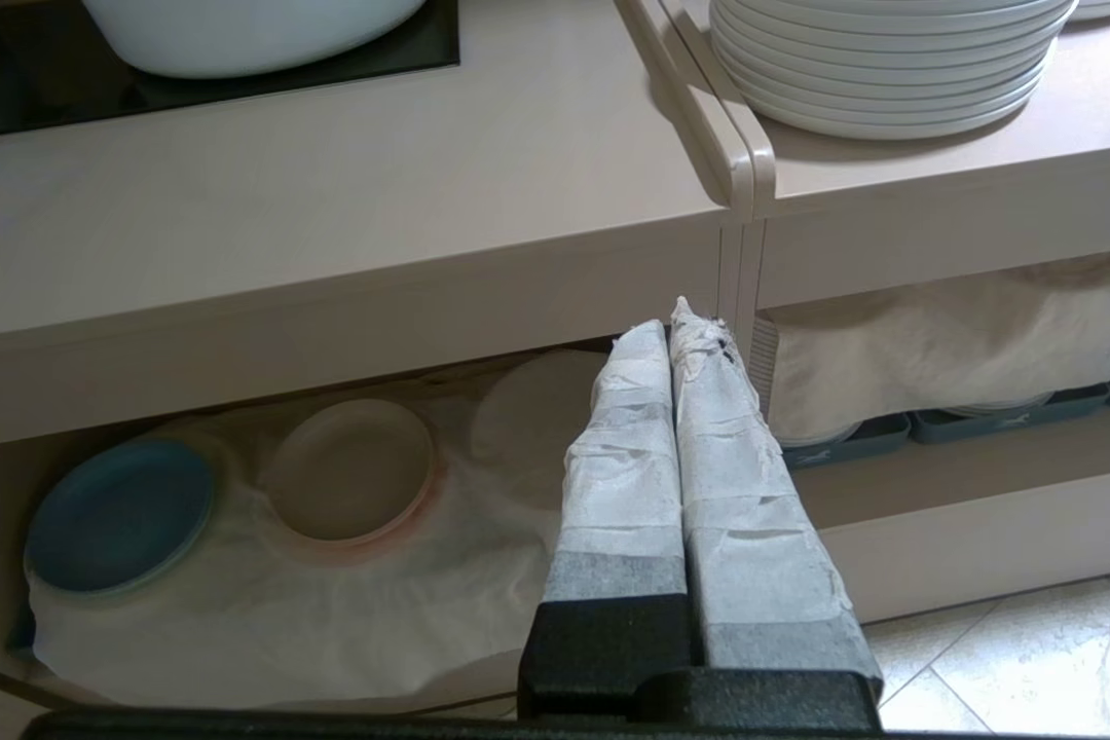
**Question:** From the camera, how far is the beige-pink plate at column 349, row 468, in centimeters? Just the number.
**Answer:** 80.2

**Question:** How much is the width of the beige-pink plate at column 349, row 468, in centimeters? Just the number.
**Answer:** 19.2

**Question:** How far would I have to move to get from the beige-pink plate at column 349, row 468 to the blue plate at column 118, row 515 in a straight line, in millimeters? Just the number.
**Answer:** 275

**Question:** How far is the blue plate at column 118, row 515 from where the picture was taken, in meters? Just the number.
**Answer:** 0.778

